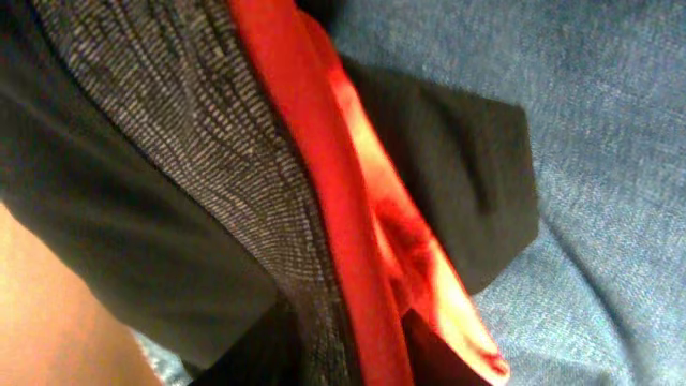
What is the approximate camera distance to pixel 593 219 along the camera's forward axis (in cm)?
9.6

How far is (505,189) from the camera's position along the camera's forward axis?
0.311 ft

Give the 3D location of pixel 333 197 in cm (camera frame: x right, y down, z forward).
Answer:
(-0.1, 0.1, 7.0)

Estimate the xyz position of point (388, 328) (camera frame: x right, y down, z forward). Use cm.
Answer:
(0.9, 2.7, 6.7)

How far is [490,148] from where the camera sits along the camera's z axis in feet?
0.30

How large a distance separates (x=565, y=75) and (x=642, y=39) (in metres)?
0.02

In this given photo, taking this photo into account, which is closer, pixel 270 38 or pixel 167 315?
pixel 270 38

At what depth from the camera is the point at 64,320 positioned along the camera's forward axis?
1.179 ft

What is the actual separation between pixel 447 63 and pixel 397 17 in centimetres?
2.0

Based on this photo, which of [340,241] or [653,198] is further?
[653,198]

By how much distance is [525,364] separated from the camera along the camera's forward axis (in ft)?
0.40

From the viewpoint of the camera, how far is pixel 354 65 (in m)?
0.10

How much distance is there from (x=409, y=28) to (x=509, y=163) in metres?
0.05

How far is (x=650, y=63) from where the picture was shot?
0.09 meters

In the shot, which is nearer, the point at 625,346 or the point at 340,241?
the point at 340,241

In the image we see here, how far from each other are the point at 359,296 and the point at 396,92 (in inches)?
2.20

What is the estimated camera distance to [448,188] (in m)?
0.10

